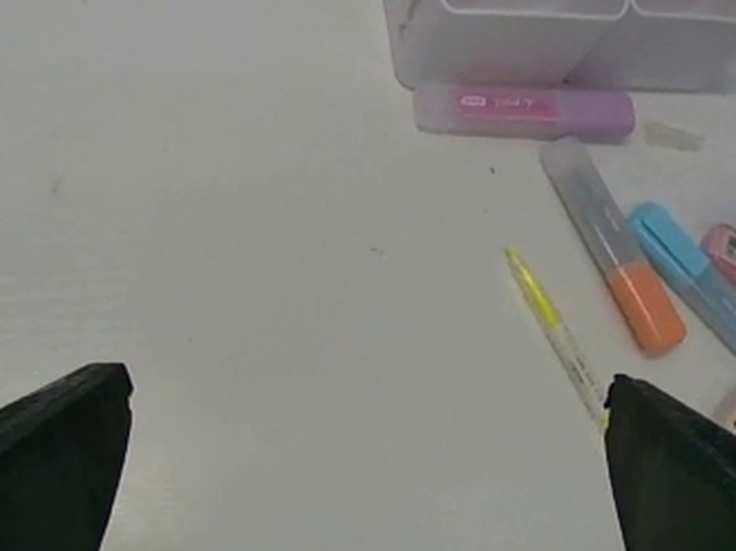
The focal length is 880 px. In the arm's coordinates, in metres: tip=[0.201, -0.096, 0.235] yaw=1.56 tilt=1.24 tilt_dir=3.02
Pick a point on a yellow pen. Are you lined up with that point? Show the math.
Yellow pen: pixel (540, 305)
Where the gripper would land if it went straight down: (210, 510)
Error right in the picture ≈ 0.148 m
Error up in the picture ≈ 0.100 m
Picture right, in the arm's axes = (cos(yaw), sin(yaw)) = (cos(1.56), sin(1.56)) = (0.011, 1.000)
Picture up, in the arm's axes = (-sin(yaw), cos(yaw)) = (-1.000, 0.011)
Move = error right · picture right + error up · picture up = 0.148 · (0.011, 1.000) + 0.100 · (-1.000, 0.011) = (-0.098, 0.149) m
Goal = tip + move = (0.201, -0.096) + (-0.098, 0.149) = (0.103, 0.053) m
Length of the move = √((-0.098)² + 0.149²) = 0.178 m
Lined up (within 0.02 m)? 0.178 ≥ 0.02, so no
